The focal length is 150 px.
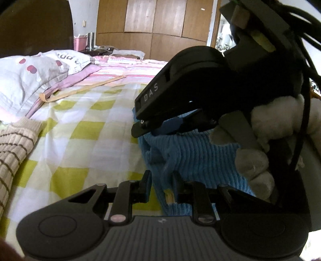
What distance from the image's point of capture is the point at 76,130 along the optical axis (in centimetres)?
24.2

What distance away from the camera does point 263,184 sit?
0.079m

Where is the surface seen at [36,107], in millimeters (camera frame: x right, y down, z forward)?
(-319, -82, 276)

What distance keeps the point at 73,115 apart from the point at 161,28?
208.5 centimetres

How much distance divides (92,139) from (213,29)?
9.616ft

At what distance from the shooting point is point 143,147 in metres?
0.210

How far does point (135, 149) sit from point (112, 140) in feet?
0.142

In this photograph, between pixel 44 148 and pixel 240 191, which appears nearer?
pixel 240 191

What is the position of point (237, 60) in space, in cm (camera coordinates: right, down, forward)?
(4.4, -4.5, 6.9)

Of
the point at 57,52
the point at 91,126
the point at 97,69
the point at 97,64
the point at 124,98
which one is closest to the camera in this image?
the point at 91,126

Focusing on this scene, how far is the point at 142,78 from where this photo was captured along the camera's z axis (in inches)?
24.54

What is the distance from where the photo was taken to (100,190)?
0.083m

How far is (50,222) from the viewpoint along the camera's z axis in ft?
0.149

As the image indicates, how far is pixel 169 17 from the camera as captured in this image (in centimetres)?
160.0

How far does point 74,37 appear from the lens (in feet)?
3.101

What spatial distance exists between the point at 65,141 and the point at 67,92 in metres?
0.275

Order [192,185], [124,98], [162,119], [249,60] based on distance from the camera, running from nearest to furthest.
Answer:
1. [249,60]
2. [192,185]
3. [162,119]
4. [124,98]

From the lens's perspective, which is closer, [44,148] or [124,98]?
[44,148]

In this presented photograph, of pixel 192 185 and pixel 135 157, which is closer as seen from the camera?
pixel 192 185

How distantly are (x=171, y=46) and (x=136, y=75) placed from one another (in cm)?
163.6

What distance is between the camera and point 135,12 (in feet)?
4.944

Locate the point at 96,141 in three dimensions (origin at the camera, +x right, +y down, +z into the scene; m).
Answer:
(-0.107, 0.003, 0.229)

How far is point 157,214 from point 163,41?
7.358 ft
